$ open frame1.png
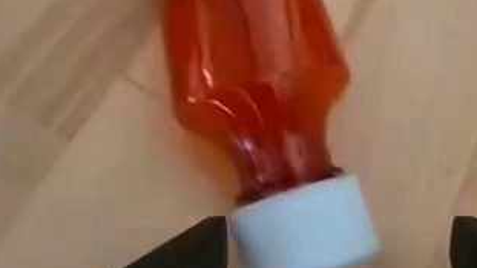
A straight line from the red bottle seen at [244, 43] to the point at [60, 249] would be 6.2 centimeters long.
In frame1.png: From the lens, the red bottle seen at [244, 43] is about 10.3 centimeters away.
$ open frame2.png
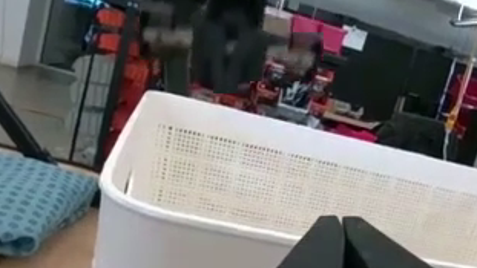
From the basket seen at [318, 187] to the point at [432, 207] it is 12.0 centimeters.
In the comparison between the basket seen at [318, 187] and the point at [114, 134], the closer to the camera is the basket seen at [318, 187].
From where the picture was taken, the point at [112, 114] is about 266.4 centimeters away.
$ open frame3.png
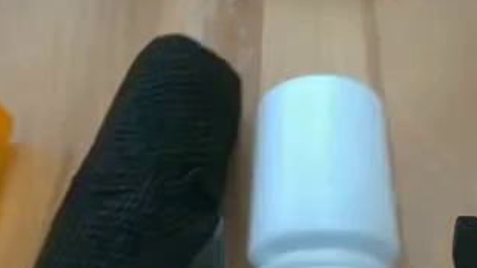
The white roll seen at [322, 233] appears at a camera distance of 11.3 centimeters.
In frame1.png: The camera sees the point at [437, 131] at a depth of 13.5 centimeters.
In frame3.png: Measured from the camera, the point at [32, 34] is 23.6 centimeters away.
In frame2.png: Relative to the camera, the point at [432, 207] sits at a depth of 46.4 centimeters.
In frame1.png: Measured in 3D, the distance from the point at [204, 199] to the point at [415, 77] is 7.0 centimeters.
